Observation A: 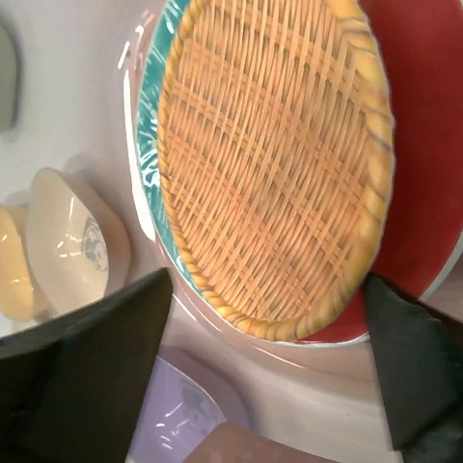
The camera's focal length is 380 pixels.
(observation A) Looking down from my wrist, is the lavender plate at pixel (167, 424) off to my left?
yes
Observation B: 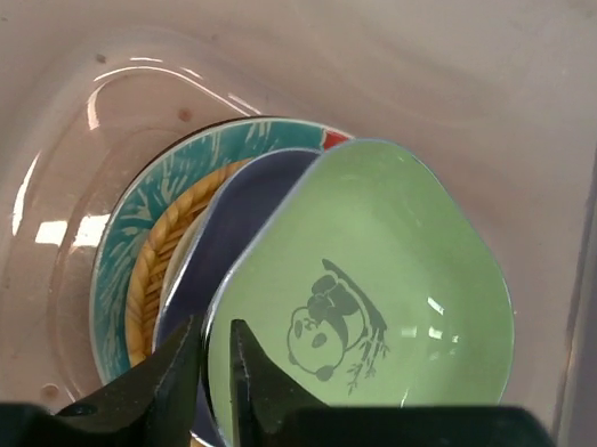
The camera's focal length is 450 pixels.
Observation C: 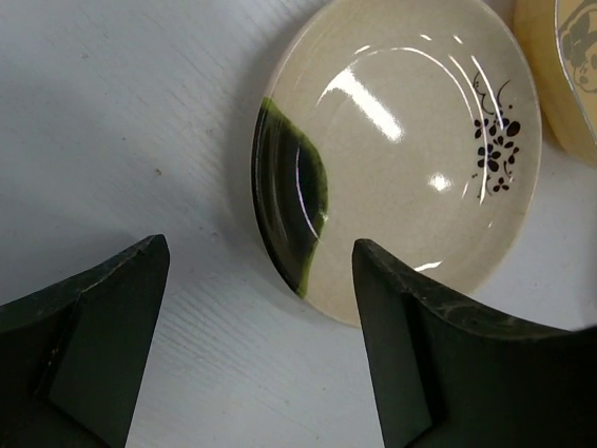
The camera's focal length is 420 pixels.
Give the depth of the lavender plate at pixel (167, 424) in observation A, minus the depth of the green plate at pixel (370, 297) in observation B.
15.9 cm
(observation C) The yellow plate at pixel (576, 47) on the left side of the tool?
no
